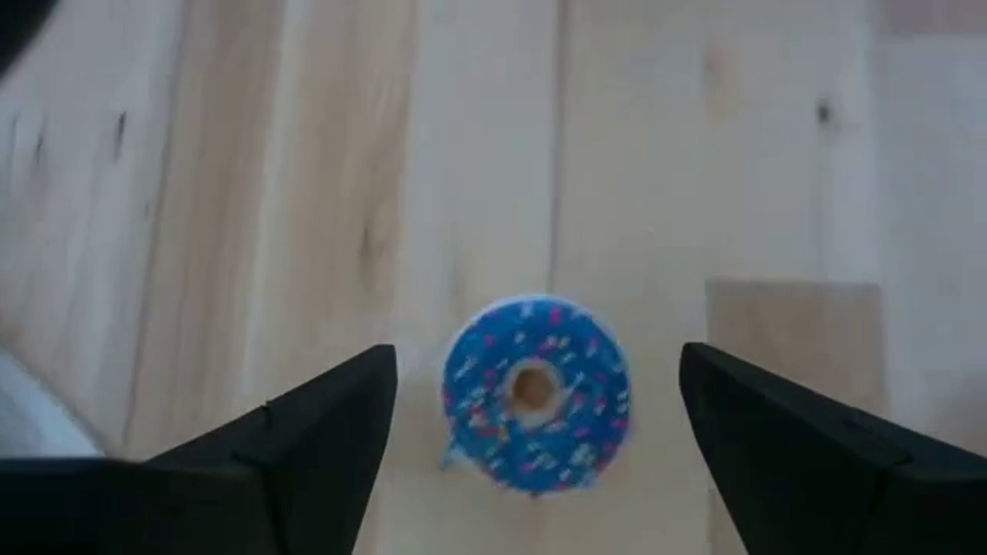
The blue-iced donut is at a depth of 5 inches.
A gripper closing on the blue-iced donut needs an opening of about 2 inches.
